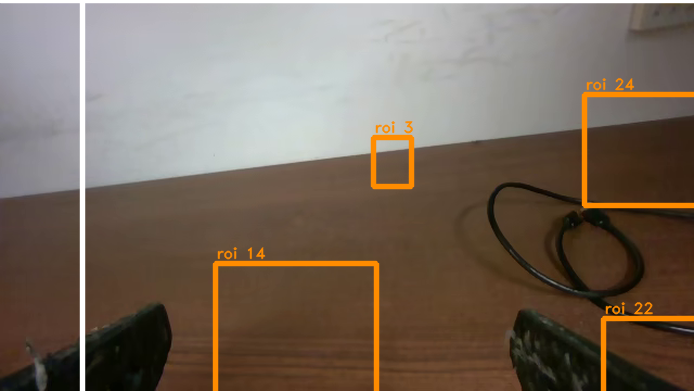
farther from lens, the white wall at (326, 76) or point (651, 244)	The white wall at (326, 76)
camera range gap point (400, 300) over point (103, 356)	25.4 centimeters
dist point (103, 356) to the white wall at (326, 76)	55.0 centimeters
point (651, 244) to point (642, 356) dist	13.8 centimeters
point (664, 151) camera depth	47.1 centimeters
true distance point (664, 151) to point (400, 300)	43.7 centimeters
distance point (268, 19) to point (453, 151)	35.8 centimeters
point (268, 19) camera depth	53.6 centimeters
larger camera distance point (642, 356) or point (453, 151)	Point (453, 151)
